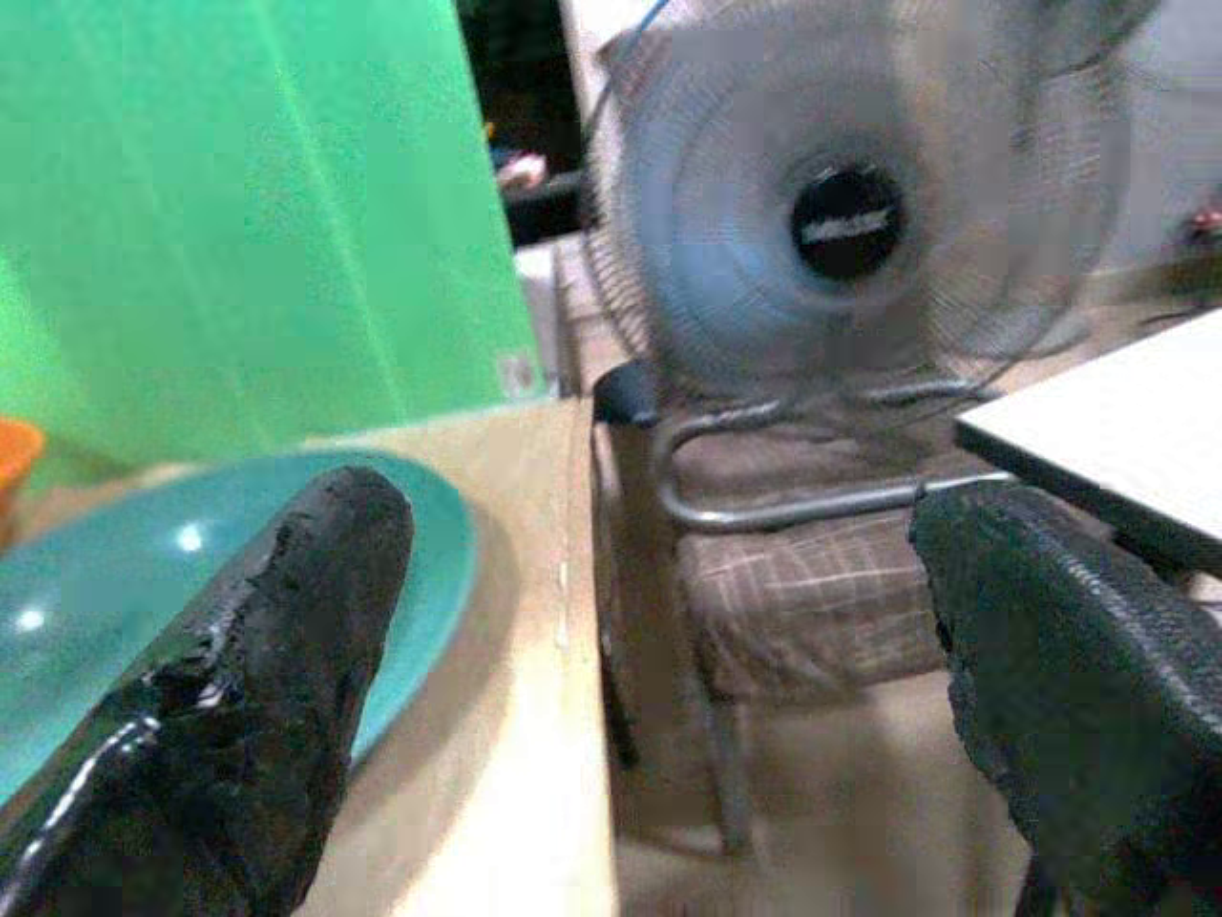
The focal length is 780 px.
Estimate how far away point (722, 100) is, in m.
0.59
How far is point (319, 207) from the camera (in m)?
0.38
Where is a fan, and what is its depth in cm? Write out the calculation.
Location: (850, 199)
Edge pixels: (585, 226), (1110, 226)
Apparent size = 1110 − 585 = 525 px
True size ≈ 41.5 cm
Distance = focal length × true size / apparent size = 780 × 41.5 / 525 = 61.7 cm
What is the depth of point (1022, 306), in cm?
63.6
